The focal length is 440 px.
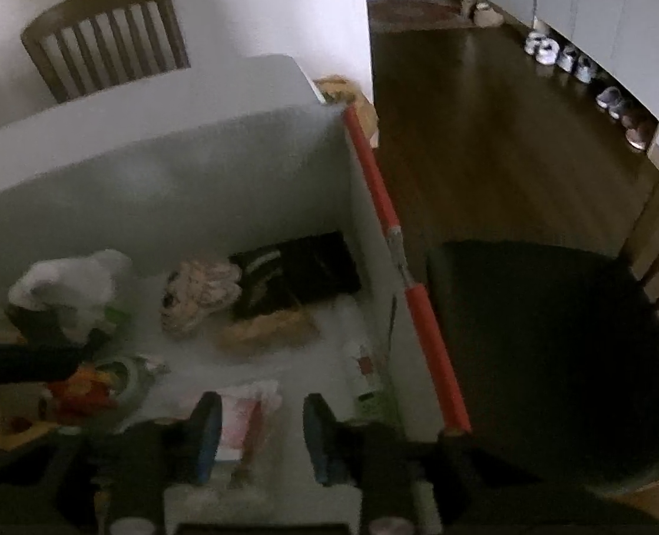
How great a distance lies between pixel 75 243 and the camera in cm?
25.9

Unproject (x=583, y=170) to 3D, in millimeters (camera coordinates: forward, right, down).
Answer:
(1454, 984, -383)

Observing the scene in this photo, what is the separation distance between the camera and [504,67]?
6.287 ft

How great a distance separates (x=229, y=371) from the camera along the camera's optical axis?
0.820 ft

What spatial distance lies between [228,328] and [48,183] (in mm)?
142

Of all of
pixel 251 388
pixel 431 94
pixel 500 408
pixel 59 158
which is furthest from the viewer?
pixel 431 94

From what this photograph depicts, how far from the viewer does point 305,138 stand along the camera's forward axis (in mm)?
238

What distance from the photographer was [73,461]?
0.215ft

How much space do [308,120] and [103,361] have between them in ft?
0.623

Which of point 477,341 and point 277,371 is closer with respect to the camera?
point 277,371

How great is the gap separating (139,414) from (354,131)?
201 mm

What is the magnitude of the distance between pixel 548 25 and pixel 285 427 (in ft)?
8.062

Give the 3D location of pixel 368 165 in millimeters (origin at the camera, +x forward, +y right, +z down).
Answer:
(198, 19, -47)

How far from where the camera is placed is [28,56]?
950 mm

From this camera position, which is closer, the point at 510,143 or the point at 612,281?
the point at 612,281

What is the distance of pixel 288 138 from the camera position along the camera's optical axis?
0.236m

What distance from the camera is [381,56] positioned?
199.4 centimetres

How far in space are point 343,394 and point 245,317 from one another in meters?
0.074

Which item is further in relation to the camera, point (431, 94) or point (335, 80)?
point (431, 94)

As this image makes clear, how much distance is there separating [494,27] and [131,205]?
267.4 cm

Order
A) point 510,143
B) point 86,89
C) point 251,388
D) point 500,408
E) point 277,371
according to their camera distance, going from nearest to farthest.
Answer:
point 251,388 < point 277,371 < point 500,408 < point 86,89 < point 510,143

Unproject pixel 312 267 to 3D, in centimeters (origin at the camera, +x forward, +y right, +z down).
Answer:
(26.0, -1.0, 0.0)

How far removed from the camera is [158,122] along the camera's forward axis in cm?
42.7
